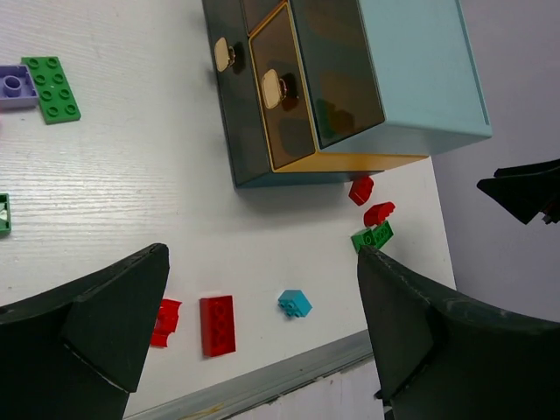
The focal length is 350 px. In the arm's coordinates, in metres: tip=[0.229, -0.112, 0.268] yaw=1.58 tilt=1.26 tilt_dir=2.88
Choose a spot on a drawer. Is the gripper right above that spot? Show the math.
Drawer: pixel (278, 74)
Where the gripper would land: (106, 284)
Error right in the picture ≈ 0.111 m
Error up in the picture ≈ 0.219 m
Picture right, in the arm's axes = (cos(yaw), sin(yaw)) = (cos(1.58), sin(1.58)) = (-0.009, 1.000)
Picture up, in the arm's axes = (-sin(yaw), cos(yaw)) = (-1.000, -0.009)
Move = error right × picture right + error up × picture up = 0.111 × (-0.009, 1.000) + 0.219 × (-1.000, -0.009) = (-0.220, 0.109) m
Target = tip + move = (0.229, -0.112) + (-0.220, 0.109) = (0.009, -0.003) m
Length of the move = √((-0.220)² + 0.109²) = 0.246 m
Lined up (within 0.02 m)? 0.246 ≥ 0.02, so no
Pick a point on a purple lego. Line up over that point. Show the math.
Purple lego: pixel (18, 92)
Where the gripper would land: (106, 284)
Error right in the picture ≈ -0.102 m
Error up in the picture ≈ 0.166 m
Picture right, in the arm's axes = (cos(yaw), sin(yaw)) = (cos(1.58), sin(1.58)) = (-0.009, 1.000)
Picture up, in the arm's axes = (-sin(yaw), cos(yaw)) = (-1.000, -0.009)
Move = error right × picture right + error up × picture up = -0.102 × (-0.009, 1.000) + 0.166 × (-1.000, -0.009) = (-0.165, -0.103) m
Target = tip + move = (0.229, -0.112) + (-0.165, -0.103) = (0.064, -0.215) m
Length of the move = √((-0.165)² + (-0.103)²) = 0.195 m
Already lined up (within 0.02 m)? 0.195 ≥ 0.02, so no
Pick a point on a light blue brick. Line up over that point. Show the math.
Light blue brick: pixel (294, 304)
Where the gripper would land: (106, 284)
Error right in the picture ≈ 0.225 m
Error up in the picture ≈ -0.015 m
Picture right, in the arm's axes = (cos(yaw), sin(yaw)) = (cos(1.58), sin(1.58)) = (-0.009, 1.000)
Picture up, in the arm's axes = (-sin(yaw), cos(yaw)) = (-1.000, -0.009)
Move = error right × picture right + error up × picture up = 0.225 × (-0.009, 1.000) + (-0.015) × (-1.000, -0.009) = (0.013, 0.225) m
Target = tip + move = (0.229, -0.112) + (0.013, 0.225) = (0.242, 0.113) m
Length of the move = √(0.013² + 0.225²) = 0.225 m
Already lined up (within 0.02 m)? 0.225 ≥ 0.02, so no
